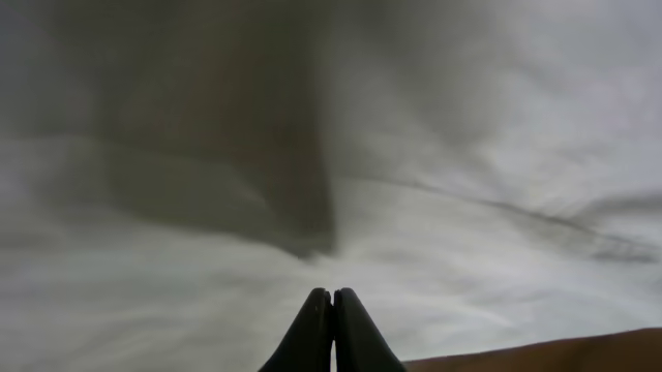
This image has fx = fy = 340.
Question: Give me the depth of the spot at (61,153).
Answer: Approximately 79mm

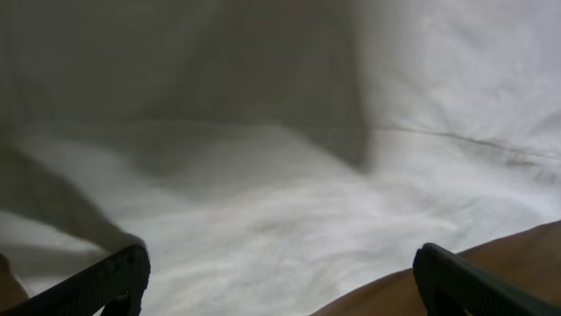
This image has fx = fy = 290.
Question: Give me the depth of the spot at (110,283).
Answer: Approximately 74mm

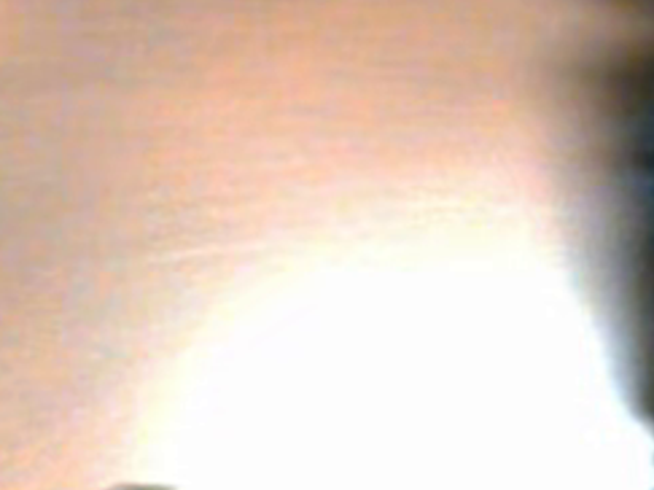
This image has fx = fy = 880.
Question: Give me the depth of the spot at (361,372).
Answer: Approximately 190mm

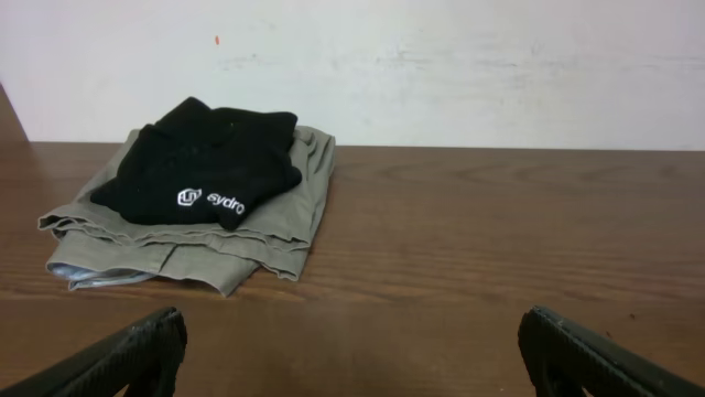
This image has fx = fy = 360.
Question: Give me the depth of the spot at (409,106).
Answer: Approximately 585mm

